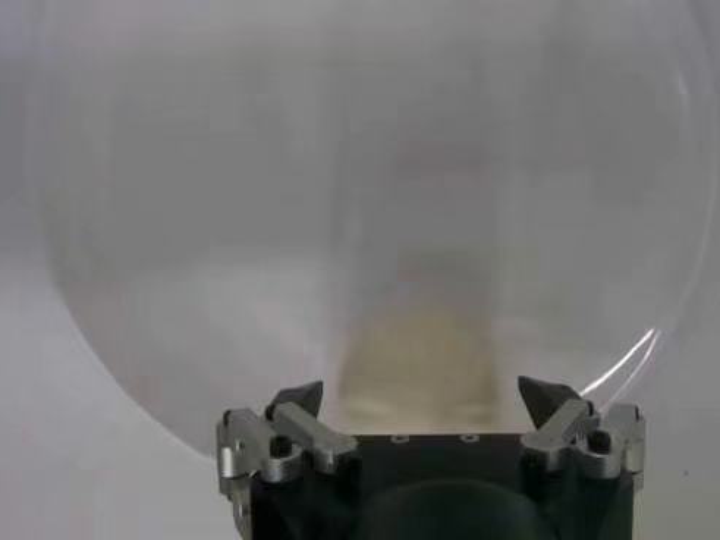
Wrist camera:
Q: Estimate depth: the surface at (318, 322). A rough figure will do. Use a full sentence.
A: The surface at (318, 322) has a depth from the camera of 25 centimetres.
Q: Estimate depth: the surface at (19, 242). A rough figure will do. Use a full sentence.
A: The surface at (19, 242) has a depth from the camera of 25 centimetres.
Q: Estimate depth: the surface at (144, 329). A rough figure will do. Use a full sentence.
A: The surface at (144, 329) has a depth from the camera of 25 centimetres.
Q: Estimate depth: the surface at (428, 52). A rough figure will do. Use a full sentence.
A: The surface at (428, 52) has a depth from the camera of 23 centimetres.
Q: Estimate depth: the surface at (263, 181). A rough figure will do. Use a full sentence.
A: The surface at (263, 181) has a depth from the camera of 24 centimetres.
Q: Estimate depth: the surface at (464, 300). A rough figure will do. Use a full sentence.
A: The surface at (464, 300) has a depth from the camera of 25 centimetres.
